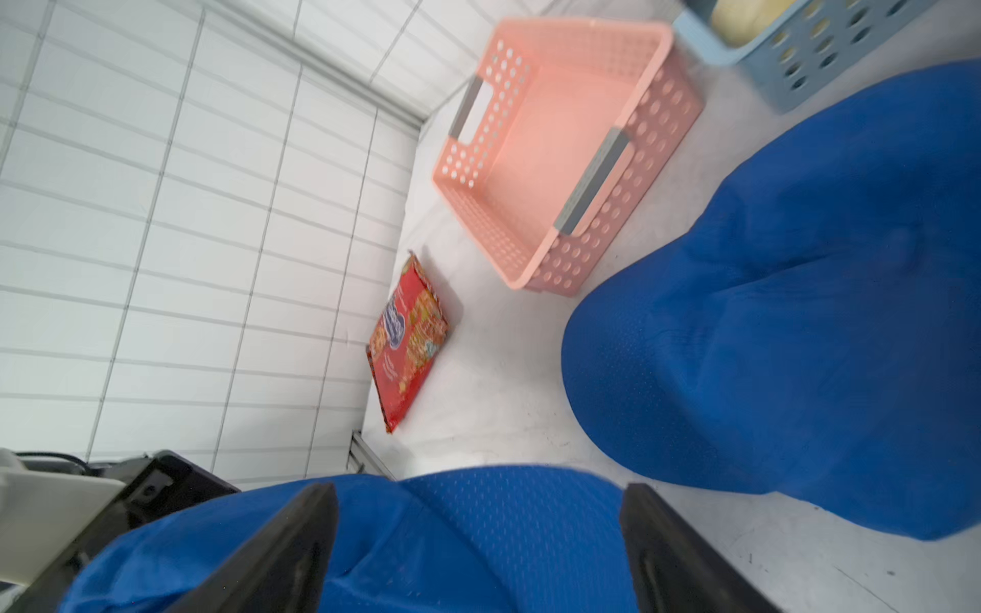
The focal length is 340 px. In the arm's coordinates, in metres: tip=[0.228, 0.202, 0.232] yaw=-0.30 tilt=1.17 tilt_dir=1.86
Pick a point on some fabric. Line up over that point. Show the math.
Fabric: pixel (771, 360)
Spot straight below the gripper: (746, 486)
Offset right in the picture: about 0.047 m
Offset up in the picture: about 0.050 m
Picture right, in the arm's axes = (cos(yaw), sin(yaw)) = (cos(-0.30), sin(-0.30)) = (0.955, -0.296)
Picture up, in the arm's axes = (-sin(yaw), cos(yaw)) = (0.296, 0.955)
Move = offset right * picture right + offset up * picture up = 0.047 * (0.955, -0.296) + 0.050 * (0.296, 0.955) = (0.060, 0.034) m
Target = tip + move = (0.228, 0.202) + (0.060, 0.034) = (0.288, 0.236) m
Distance to move = sqrt(0.060^2 + 0.034^2) = 0.069 m
Lined up already (within 0.02 m)? 0.069 >= 0.02, so no
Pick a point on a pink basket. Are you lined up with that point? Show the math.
Pink basket: pixel (594, 103)
Spot straight below the gripper: (746, 486)
Offset right in the picture: about -0.049 m
Offset up in the picture: about 0.363 m
Picture right, in the arm's axes = (cos(yaw), sin(yaw)) = (cos(-0.30), sin(-0.30)) = (0.955, -0.296)
Picture up, in the arm's axes = (-sin(yaw), cos(yaw)) = (0.296, 0.955)
Move = offset right * picture right + offset up * picture up = -0.049 * (0.955, -0.296) + 0.363 * (0.296, 0.955) = (0.061, 0.361) m
Target = tip + move = (0.228, 0.202) + (0.061, 0.361) = (0.289, 0.563) m
Distance to move = sqrt(0.061^2 + 0.361^2) = 0.366 m
Lined up (within 0.02 m)? 0.366 >= 0.02, so no
